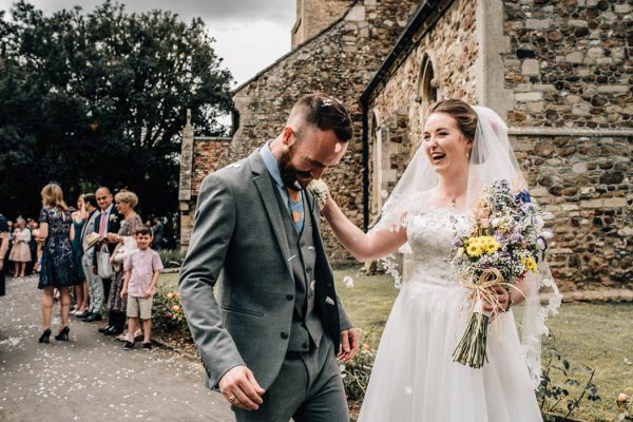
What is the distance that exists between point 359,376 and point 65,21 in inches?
1422

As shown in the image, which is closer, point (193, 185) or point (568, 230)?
point (568, 230)

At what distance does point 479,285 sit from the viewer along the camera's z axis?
8.38 feet

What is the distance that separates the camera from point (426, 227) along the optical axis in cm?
301

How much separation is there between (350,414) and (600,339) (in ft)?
12.0

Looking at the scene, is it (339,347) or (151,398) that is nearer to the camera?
(339,347)

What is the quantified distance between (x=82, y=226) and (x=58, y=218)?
1804 millimetres

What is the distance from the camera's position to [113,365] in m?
6.39

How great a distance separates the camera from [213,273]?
2.07 meters

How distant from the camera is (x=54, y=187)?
7707 mm

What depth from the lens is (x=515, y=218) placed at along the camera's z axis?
2564mm

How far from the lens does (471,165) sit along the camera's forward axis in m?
3.04

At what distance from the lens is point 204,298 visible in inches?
79.2

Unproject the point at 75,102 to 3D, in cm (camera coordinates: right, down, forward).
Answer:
(-1367, -613, 3053)

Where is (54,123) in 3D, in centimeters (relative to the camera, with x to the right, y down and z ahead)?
(-1497, -497, 3075)

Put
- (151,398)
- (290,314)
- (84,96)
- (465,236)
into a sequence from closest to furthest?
(290,314) < (465,236) < (151,398) < (84,96)

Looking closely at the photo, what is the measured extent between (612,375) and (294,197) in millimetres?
4277

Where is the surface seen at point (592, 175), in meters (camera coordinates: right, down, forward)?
(4.62, -0.59, 9.02)

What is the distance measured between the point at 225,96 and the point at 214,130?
8.80 feet

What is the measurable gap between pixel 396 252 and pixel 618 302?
688 centimetres

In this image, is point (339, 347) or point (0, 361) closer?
point (339, 347)

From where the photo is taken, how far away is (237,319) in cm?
218

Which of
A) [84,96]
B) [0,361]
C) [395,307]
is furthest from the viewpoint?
[84,96]
